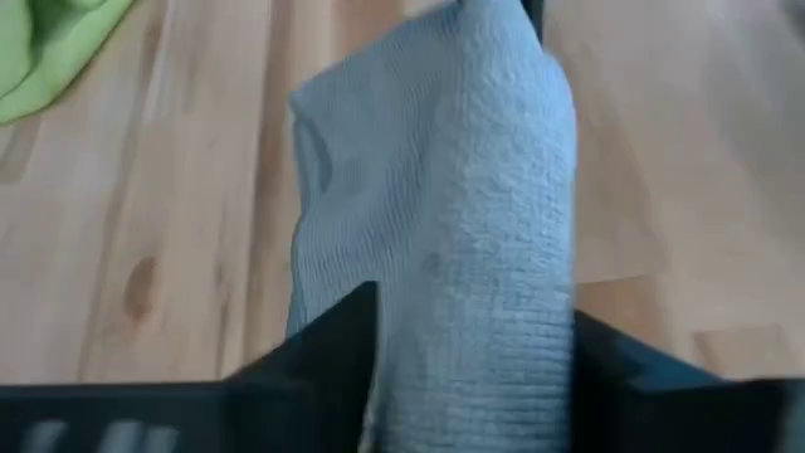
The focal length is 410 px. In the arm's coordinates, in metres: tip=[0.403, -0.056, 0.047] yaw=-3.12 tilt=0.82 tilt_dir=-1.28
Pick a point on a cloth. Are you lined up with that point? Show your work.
Cloth: at (462, 105)
Spot straight below the gripper: (447, 296)
Error right in the image: about 0.011 m
Error up in the image: about 0.037 m
Image right, in the arm's axes = (cos(yaw), sin(yaw)) = (cos(-3.12), sin(-3.12)) = (-1.000, -0.022)
Image up, in the arm's axes = (-sin(yaw), cos(yaw)) = (0.022, -1.000)
Move = error right * image right + error up * image up = 0.011 * (-1.000, -0.022) + 0.037 * (0.022, -1.000) = (-0.010, -0.037) m
New position = tip + move = (0.403, -0.056) + (-0.010, -0.037) = (0.393, -0.093) m
Distance to move = sqrt((-0.010)^2 + (-0.037)^2) = 0.038 m
Lined up (within 0.02 m)? 0.038 >= 0.02, so no
